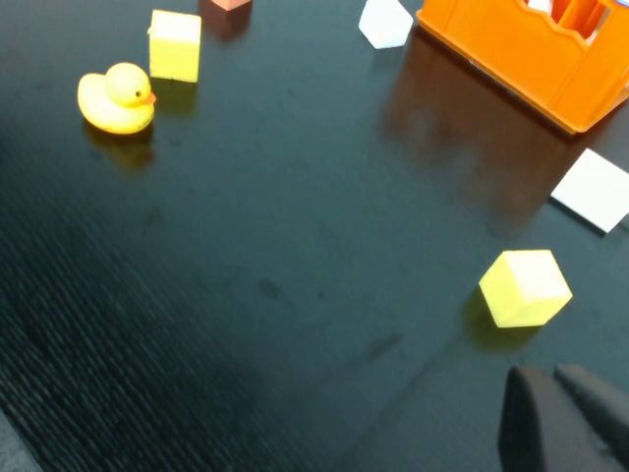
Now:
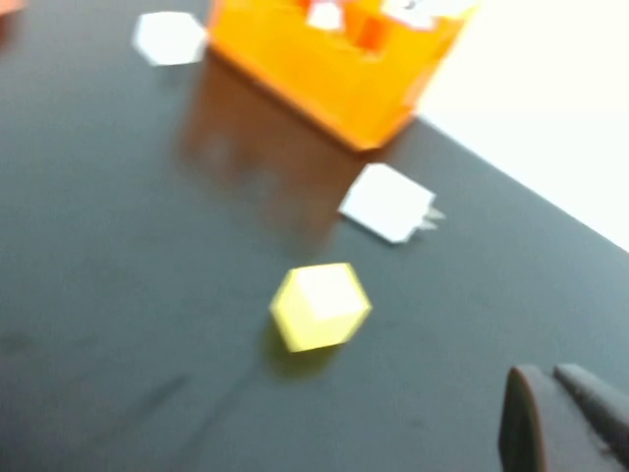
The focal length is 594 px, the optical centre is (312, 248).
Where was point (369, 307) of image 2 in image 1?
[569, 295]
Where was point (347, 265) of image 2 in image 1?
[551, 251]
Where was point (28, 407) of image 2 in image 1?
[280, 342]
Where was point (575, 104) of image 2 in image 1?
out of view
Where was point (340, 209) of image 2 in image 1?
[550, 194]
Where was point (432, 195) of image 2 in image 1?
out of view
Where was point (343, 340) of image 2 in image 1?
[544, 323]
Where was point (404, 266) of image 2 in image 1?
[611, 256]
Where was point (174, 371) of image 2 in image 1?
[390, 329]
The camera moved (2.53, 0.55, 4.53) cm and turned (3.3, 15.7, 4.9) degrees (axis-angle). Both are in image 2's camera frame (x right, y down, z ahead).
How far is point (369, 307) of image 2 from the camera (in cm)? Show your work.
In image 1: (569, 295)
Lens distortion: small
With the camera's turn undone = (569, 295) rotated by (-3.3, -15.7, -4.9) degrees = (397, 311)
Parallax in x = 397 - 369 = 28 px
Pixels from centre = 397 - 312 = 85 px
Depth = (focal length * move right - pixels from centre * move ahead) / parallax = (594 * 2.53 - 85 * 4.53) / 28 = (1502.82 - 385.05) / 28 = 1117.77 / 28 = 39.9 cm
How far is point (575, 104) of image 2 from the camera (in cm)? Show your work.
In image 1: out of view, so can't triangulate
Depth by eye ≈ 57.2 cm
